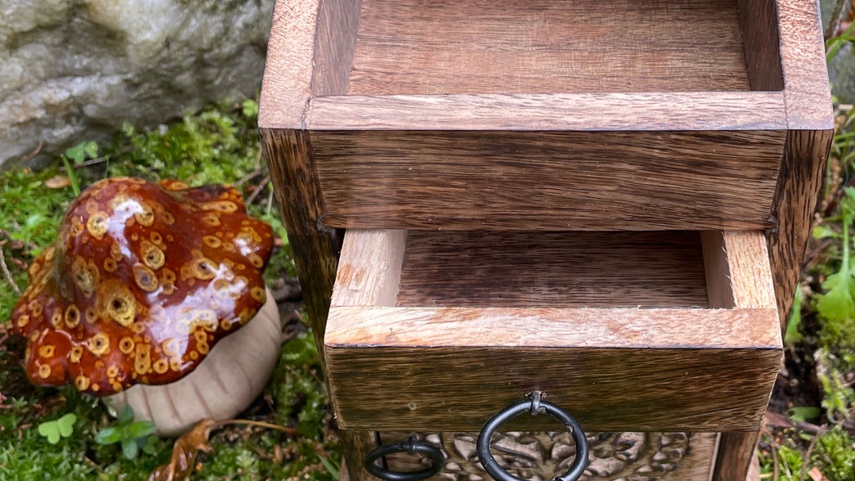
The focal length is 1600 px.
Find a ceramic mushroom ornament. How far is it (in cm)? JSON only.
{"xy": [154, 302], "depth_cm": 43.5}
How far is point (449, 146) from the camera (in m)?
0.372
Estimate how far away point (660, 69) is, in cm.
44.1
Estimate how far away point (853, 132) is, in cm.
55.7
